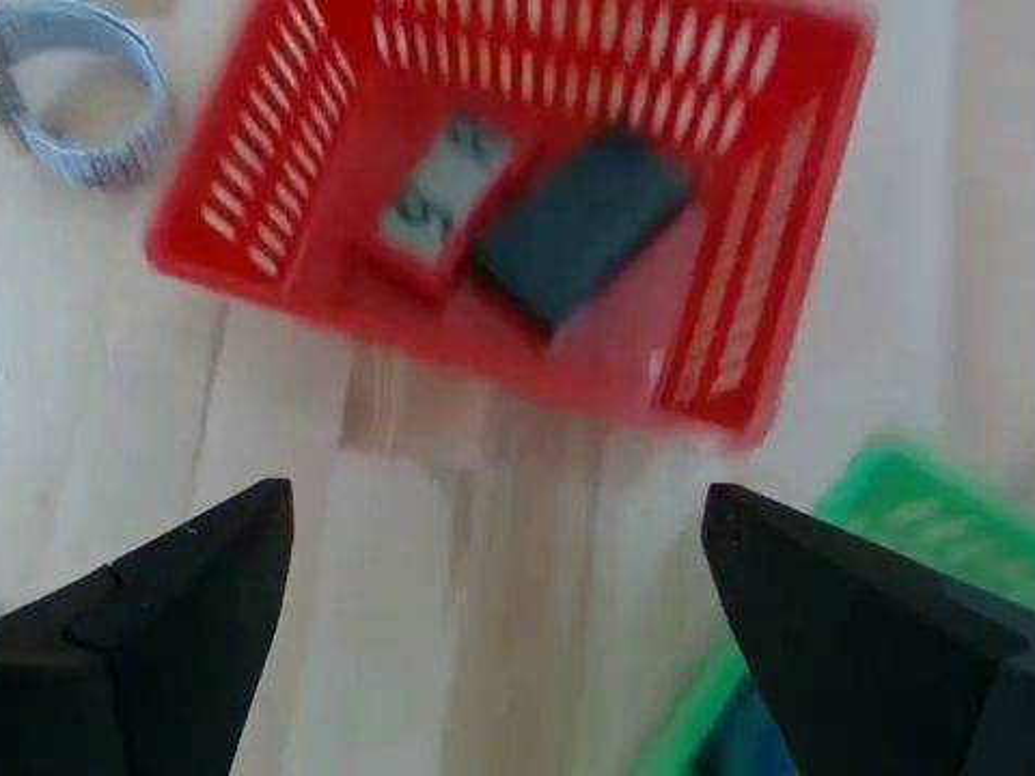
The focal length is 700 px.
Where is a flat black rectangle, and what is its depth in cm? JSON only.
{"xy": [583, 216], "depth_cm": 20.4}
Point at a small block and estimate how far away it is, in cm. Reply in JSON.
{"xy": [445, 197], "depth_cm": 21.3}
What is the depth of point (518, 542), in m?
0.20
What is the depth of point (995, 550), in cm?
15.2
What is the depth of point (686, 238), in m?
0.22
